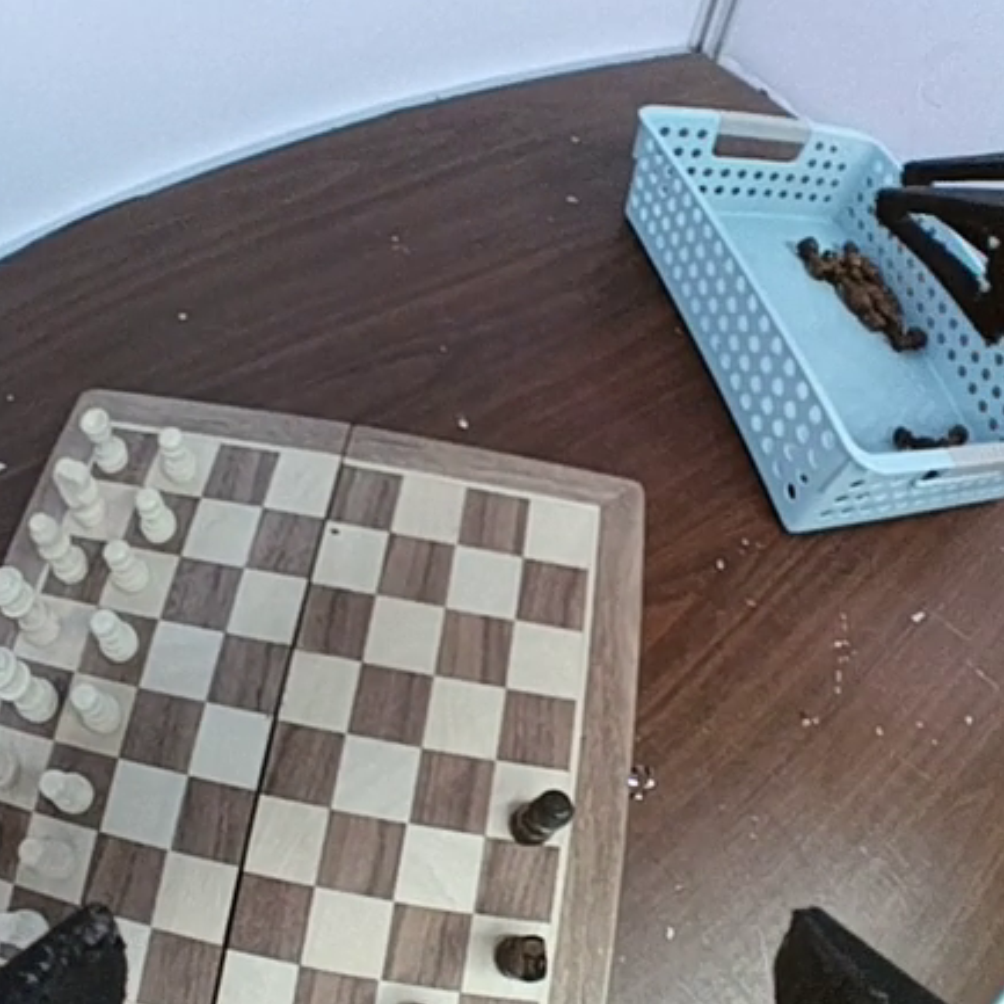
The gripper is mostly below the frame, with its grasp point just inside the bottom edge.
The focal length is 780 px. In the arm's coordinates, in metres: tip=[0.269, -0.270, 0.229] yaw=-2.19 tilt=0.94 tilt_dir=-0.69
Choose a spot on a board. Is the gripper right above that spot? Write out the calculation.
Board: at (386, 622)
Spot straight below the gripper: (403, 961)
Gap right in the image: about -0.010 m
Gap up in the image: about 0.135 m
Image right, in the arm's axes = (cos(yaw), sin(yaw)) = (cos(-2.19), sin(-2.19)) = (-0.580, -0.814)
Image up, in the arm's axes = (-sin(yaw), cos(yaw)) = (0.814, -0.580)
Move = gap right * image right + gap up * image up = -0.010 * (-0.580, -0.814) + 0.135 * (0.814, -0.580) = (0.116, -0.070) m
Target = tip + move = (0.269, -0.270) + (0.116, -0.070) = (0.385, -0.340) m
Distance to move = sqrt(0.116^2 + (-0.070)^2) = 0.135 m
Lined up (within 0.02 m)? 0.135 >= 0.02, so no
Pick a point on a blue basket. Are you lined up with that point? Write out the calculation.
Blue basket: at (819, 395)
Spot straight below the gripper: (403, 961)
Gap right in the image: about 0.183 m
Gap up in the image: about 0.230 m
Image right, in the arm's axes = (cos(yaw), sin(yaw)) = (cos(-2.19), sin(-2.19)) = (-0.580, -0.814)
Image up, in the arm's axes = (-sin(yaw), cos(yaw)) = (0.814, -0.580)
Move = gap right * image right + gap up * image up = 0.183 * (-0.580, -0.814) + 0.230 * (0.814, -0.580) = (0.081, -0.282) m
Target = tip + move = (0.269, -0.270) + (0.081, -0.282) = (0.350, -0.552) m
Distance to move = sqrt(0.081^2 + (-0.282)^2) = 0.293 m
Lined up (within 0.02 m)? 0.293 >= 0.02, so no
